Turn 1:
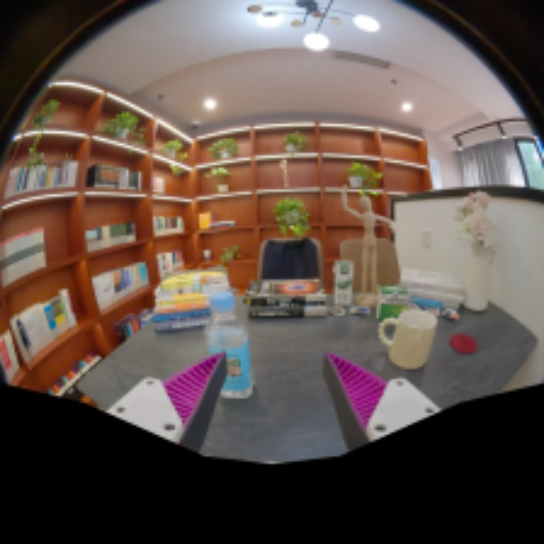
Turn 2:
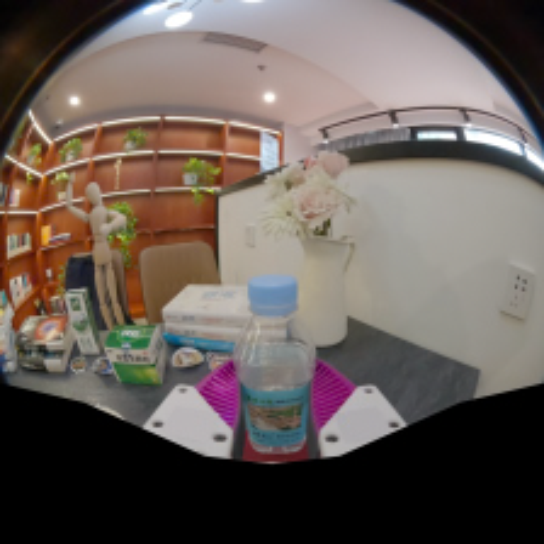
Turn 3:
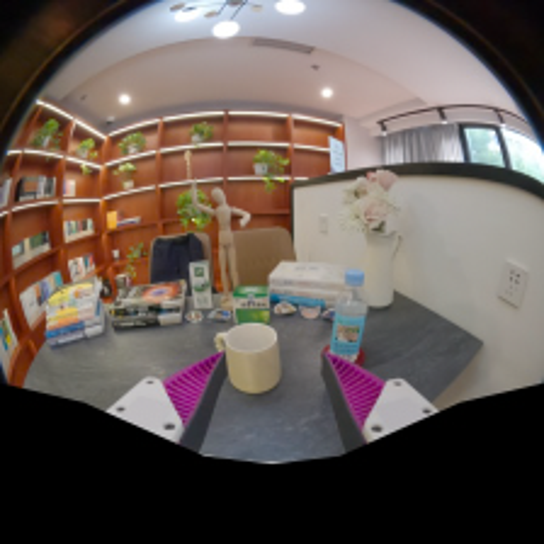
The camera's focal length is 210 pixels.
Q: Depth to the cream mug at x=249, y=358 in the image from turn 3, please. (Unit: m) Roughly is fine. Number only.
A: 0.27
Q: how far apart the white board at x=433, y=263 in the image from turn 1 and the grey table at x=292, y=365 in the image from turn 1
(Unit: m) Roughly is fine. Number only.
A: 0.98
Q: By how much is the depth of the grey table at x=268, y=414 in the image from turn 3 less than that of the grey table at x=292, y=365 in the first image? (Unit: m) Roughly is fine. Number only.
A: 0.11
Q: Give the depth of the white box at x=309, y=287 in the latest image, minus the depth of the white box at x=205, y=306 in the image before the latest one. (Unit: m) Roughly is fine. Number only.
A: 0.18
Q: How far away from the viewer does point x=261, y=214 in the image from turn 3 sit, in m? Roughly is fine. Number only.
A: 2.55
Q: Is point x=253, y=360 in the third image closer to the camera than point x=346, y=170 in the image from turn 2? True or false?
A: True
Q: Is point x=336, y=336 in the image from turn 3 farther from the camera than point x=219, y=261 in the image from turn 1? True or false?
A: False
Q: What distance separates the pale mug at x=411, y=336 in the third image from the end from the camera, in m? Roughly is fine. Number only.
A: 0.29
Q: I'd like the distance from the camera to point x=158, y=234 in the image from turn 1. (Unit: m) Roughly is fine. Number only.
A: 2.14
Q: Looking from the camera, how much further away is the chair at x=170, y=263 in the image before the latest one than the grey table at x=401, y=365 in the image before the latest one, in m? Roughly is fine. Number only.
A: 0.61
